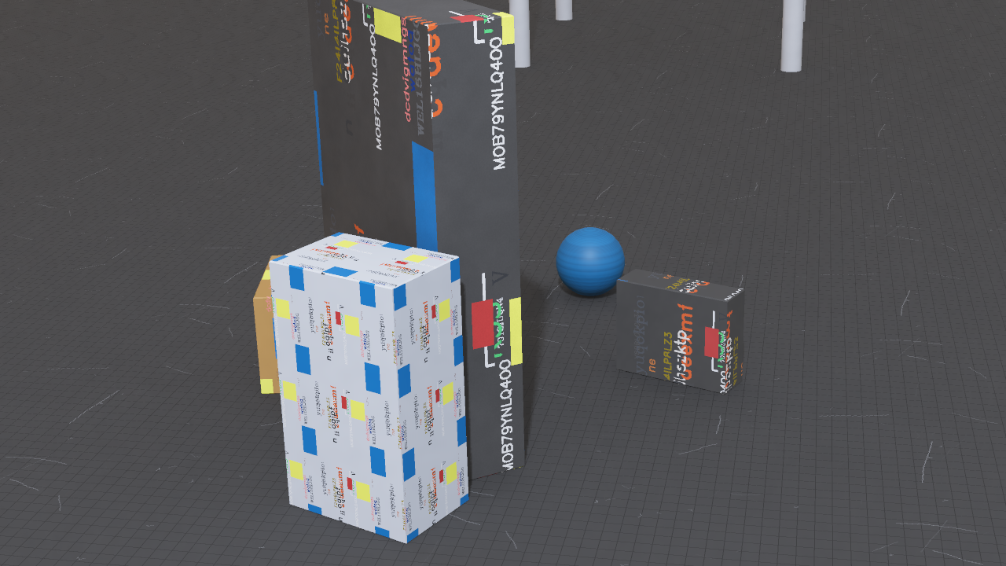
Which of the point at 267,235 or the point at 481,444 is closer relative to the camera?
the point at 481,444

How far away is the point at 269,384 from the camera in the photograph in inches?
41.36

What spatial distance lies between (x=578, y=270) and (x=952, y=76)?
979 mm

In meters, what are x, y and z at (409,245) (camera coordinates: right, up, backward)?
(-0.057, 0.023, -0.898)

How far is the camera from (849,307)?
1.182 meters

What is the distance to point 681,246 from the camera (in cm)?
133.7

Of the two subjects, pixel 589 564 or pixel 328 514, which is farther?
pixel 328 514

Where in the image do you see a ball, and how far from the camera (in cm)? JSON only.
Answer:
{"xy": [590, 261], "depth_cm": 118.9}

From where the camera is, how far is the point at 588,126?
5.781 feet

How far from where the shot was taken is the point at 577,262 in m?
1.192

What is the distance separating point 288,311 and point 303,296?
1.7 cm

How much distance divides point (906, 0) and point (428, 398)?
6.337 feet

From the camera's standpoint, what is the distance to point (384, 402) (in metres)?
0.824

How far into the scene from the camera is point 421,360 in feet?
2.722

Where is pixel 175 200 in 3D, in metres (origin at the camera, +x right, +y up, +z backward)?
(-0.337, 0.084, -1.517)

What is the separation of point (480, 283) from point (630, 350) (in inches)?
8.56

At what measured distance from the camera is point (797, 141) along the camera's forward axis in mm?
1674

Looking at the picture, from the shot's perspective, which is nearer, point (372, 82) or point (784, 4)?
point (372, 82)
